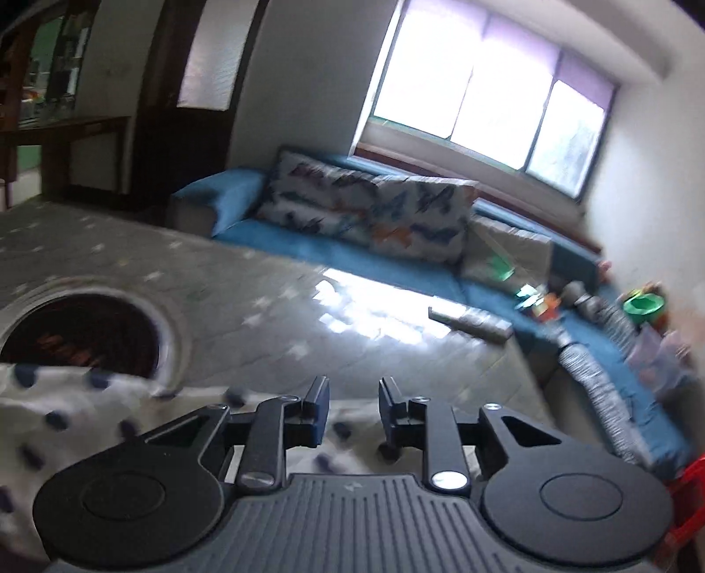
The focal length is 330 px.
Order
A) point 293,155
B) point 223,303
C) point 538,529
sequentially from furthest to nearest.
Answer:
point 293,155 > point 223,303 > point 538,529

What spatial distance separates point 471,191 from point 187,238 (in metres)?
1.563

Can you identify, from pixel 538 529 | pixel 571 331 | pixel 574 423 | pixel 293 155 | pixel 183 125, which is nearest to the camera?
pixel 538 529

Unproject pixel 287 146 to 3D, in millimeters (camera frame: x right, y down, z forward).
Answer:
(-390, -944, 1739)

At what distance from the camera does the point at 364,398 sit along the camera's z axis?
0.320 m

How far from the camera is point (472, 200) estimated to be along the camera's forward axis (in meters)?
1.658

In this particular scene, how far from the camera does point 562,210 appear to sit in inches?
90.65

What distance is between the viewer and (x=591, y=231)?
6.989 ft

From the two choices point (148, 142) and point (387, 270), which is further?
point (148, 142)

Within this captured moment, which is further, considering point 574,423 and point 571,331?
point 571,331

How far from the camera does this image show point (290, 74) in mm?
1549

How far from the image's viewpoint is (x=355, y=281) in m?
0.543

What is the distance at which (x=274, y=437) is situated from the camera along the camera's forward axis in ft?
0.238

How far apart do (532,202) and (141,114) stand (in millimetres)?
3086

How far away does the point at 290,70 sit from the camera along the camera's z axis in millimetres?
1536

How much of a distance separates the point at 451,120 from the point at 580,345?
6.289 ft

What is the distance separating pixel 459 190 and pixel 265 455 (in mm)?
1819

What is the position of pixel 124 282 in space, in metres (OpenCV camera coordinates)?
(-0.312, -0.033, 0.365)

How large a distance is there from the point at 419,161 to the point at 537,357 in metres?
1.520

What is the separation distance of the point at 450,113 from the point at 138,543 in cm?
277.4

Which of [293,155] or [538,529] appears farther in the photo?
[293,155]

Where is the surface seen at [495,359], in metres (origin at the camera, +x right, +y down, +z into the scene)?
(0.214, 0.080, 0.459)

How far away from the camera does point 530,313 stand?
1458 mm
